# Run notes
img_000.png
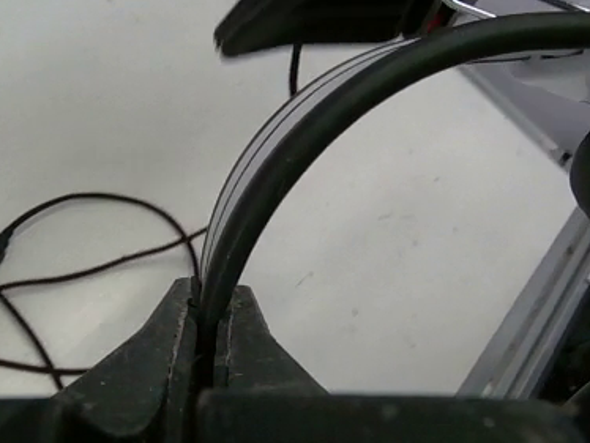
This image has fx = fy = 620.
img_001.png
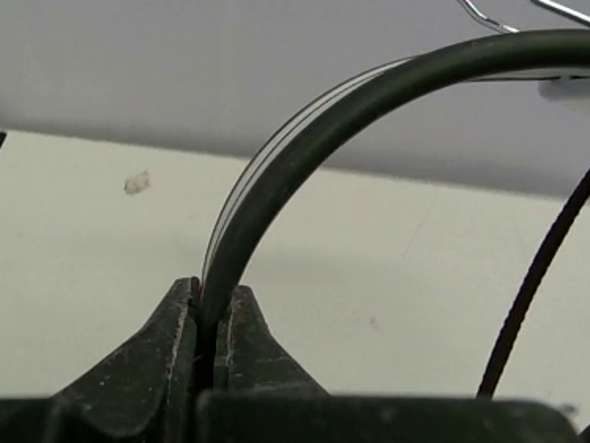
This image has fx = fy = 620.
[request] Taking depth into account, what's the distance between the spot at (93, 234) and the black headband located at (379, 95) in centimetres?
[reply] Estimated: 49.7 centimeters.
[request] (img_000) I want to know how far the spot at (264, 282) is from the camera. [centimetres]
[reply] Maybe 49.7 centimeters.
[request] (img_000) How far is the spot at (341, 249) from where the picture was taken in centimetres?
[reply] The camera is 54.2 centimeters from the spot at (341, 249).
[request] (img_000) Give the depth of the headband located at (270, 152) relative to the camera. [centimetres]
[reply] Looks like 12.0 centimeters.
